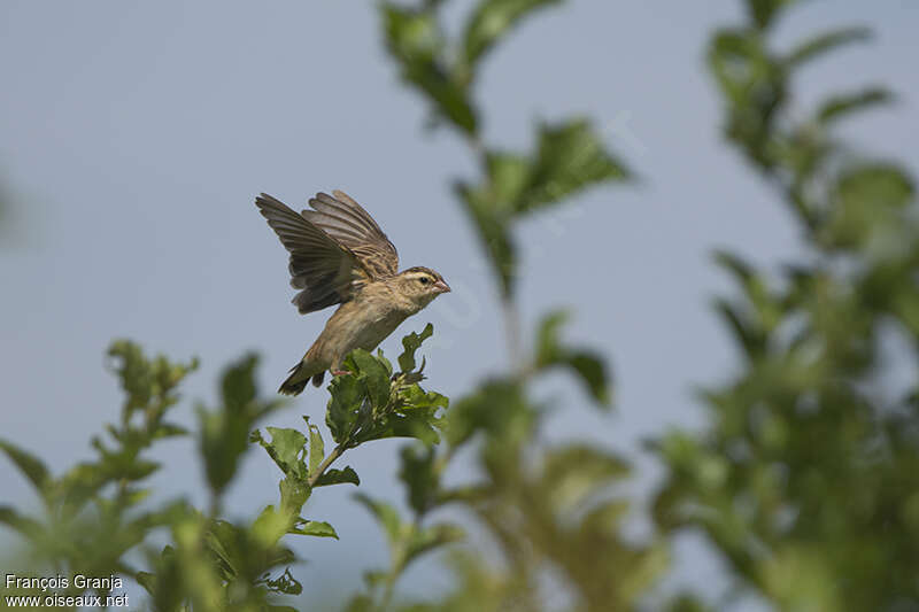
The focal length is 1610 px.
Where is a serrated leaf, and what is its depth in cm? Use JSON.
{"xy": [568, 164], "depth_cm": 78.6}
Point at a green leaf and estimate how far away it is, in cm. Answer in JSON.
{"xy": [231, 421], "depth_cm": 78.8}
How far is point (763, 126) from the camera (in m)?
0.80
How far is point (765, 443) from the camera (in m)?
0.77
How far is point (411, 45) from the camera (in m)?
0.79
